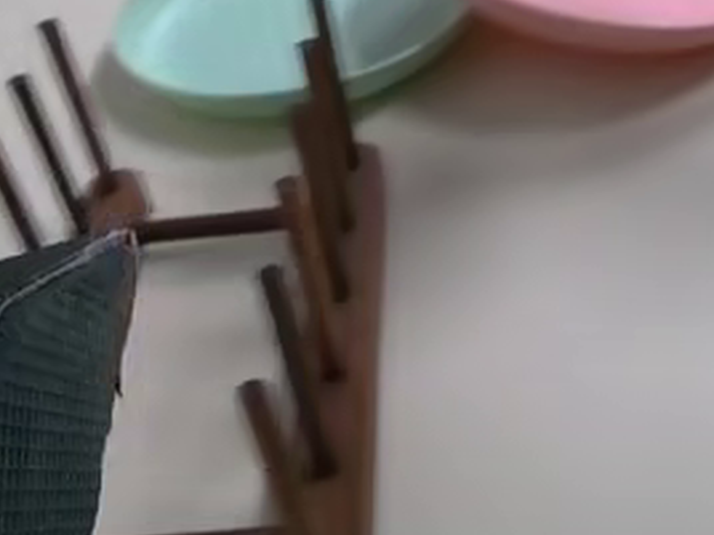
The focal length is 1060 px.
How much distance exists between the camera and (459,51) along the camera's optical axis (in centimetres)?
50.2

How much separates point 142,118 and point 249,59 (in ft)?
0.195

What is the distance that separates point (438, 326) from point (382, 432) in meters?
0.049

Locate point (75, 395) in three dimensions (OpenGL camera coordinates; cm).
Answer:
(-2.3, -1.1, -9.0)

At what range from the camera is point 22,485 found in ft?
0.259

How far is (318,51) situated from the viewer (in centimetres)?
34.6

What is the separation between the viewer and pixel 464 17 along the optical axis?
0.500 meters

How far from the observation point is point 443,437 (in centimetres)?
33.4

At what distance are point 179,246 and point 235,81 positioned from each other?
110 millimetres

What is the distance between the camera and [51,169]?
1.261 feet

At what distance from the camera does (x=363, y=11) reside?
0.539 m

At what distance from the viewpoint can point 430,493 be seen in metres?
0.319

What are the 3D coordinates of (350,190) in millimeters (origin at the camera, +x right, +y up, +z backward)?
(-2, 30, -403)

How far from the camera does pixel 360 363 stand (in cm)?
34.7

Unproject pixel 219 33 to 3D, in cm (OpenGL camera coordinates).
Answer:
(-7.1, 12.2, -54.4)
